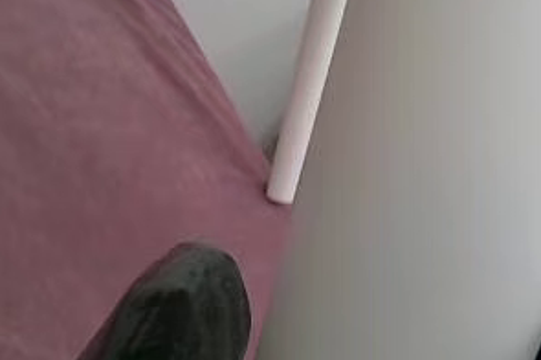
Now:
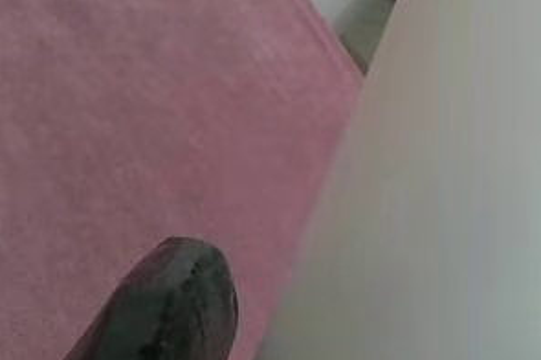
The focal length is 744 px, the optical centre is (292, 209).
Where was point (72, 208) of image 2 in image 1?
[9, 316]
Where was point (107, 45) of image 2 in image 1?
[53, 163]
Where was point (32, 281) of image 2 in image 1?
out of view
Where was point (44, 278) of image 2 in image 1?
out of view
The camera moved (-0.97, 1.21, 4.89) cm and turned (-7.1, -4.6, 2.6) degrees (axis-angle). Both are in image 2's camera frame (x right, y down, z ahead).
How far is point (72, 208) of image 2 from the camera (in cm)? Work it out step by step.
Same point in image 1: (9, 316)
Lens distortion: small
With the camera's turn undone = (9, 316) rotated by (7.1, 4.6, -2.6) degrees = (81, 232)
Disparity in y = 232 - 208 = 24 px
Pixels from centre = 232 - 209 = 23 px
Depth = (focal length * move down - pixels from centre * move ahead) / disparity = (744 * 1.21 - 23 * 4.89) / 24 = (900.24 - 112.47) / 24 = 787.77 / 24 = 32.8 cm
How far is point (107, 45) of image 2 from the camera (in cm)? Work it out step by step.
Same point in image 1: (53, 163)
Lens distortion: small
With the camera's turn undone = (53, 163) rotated by (7.1, 4.6, -2.6) degrees = (111, 81)
Disparity in y = 81 - 45 = 36 px
Pixels from centre = 81 - 209 = -128 px
Depth = (focal length * move down - pixels from centre * move ahead) / disparity = (744 * 1.21 - (-128) * 4.89) / 36 = (900.24 - (-625.92)) / 36 = 1526.16 / 36 = 42.4 cm
